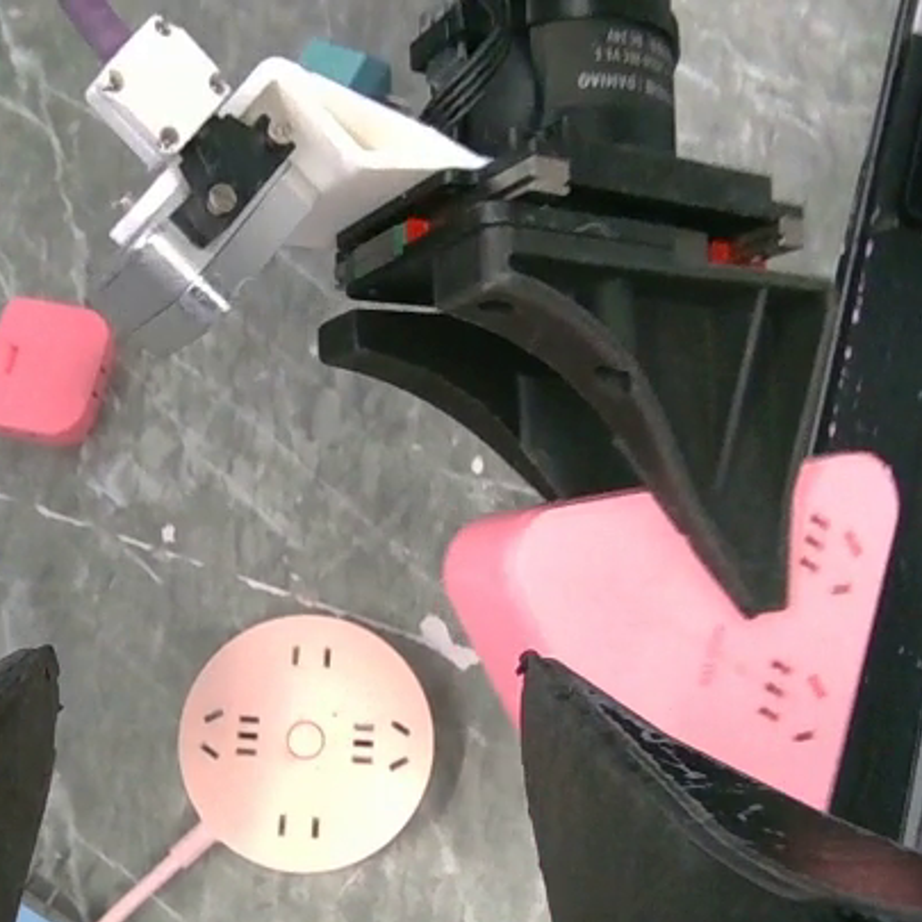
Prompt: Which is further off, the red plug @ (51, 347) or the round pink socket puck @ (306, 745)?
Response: the red plug

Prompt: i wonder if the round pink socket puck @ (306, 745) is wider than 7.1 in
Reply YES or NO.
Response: NO

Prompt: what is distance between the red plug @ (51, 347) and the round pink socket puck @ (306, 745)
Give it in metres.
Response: ~0.220 m

